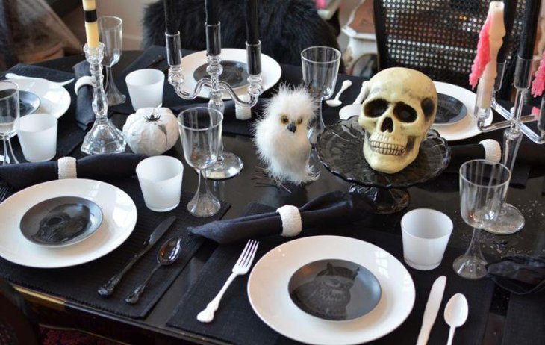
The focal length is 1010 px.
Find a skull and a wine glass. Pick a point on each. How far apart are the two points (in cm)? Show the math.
Skull: at (396, 117), depth ≈ 176.6 cm
Wine glass: at (479, 208), depth ≈ 161.4 cm
Difference in the image plane ≈ 19.1 cm
Depth difference = 176.6 - 161.4 = 15.2 cm
Straight-line distance = √(difference in the image plane² + depth difference²) = √(19.1² + 15.2²) = 24.4 cm
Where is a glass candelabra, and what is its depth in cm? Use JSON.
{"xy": [216, 87], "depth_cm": 192.0}
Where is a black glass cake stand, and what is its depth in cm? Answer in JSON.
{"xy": [371, 181], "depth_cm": 174.6}
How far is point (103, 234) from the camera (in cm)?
173.7
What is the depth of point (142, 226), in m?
1.77
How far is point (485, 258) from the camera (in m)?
1.68
